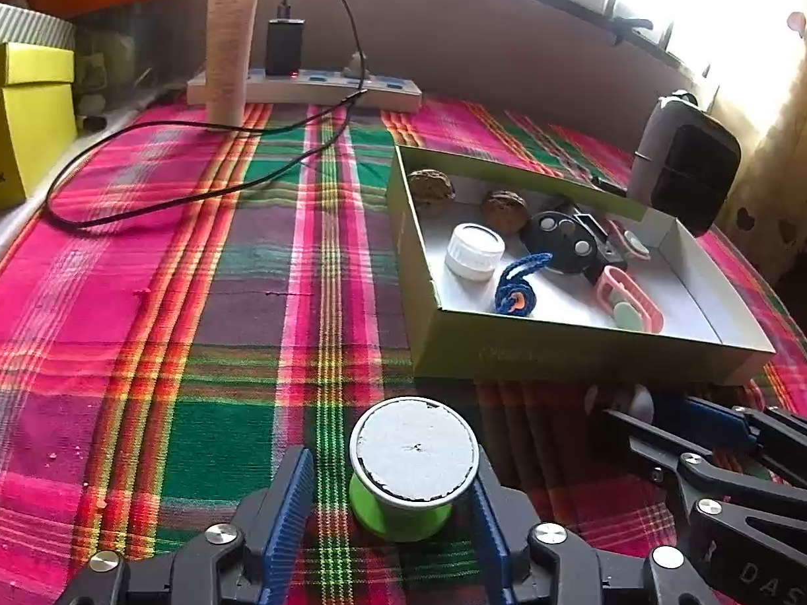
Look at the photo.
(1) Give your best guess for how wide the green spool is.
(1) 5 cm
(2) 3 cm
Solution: (2) 3 cm
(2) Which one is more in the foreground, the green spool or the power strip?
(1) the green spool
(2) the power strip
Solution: (1) the green spool
